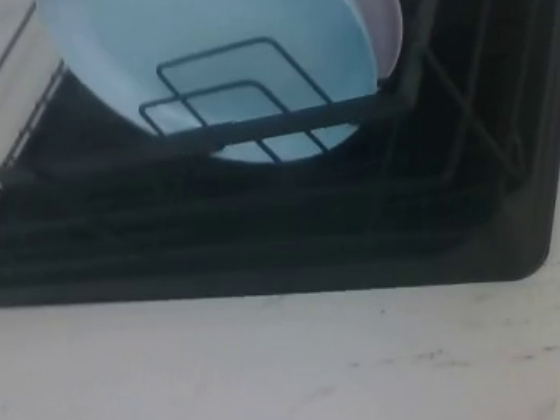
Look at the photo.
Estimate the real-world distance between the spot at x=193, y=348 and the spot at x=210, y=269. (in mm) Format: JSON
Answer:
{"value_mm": 45}
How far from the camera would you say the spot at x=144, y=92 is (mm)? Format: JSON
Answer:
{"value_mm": 563}
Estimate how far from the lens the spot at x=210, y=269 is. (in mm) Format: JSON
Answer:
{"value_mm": 532}
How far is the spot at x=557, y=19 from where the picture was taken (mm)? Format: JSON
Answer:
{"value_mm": 492}
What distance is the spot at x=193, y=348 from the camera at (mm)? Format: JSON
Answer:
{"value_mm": 535}
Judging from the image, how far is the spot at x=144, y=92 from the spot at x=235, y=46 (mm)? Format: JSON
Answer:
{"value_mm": 87}
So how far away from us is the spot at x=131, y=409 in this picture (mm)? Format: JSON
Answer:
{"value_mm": 534}
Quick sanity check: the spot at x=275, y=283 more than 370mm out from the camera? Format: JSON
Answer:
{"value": true}
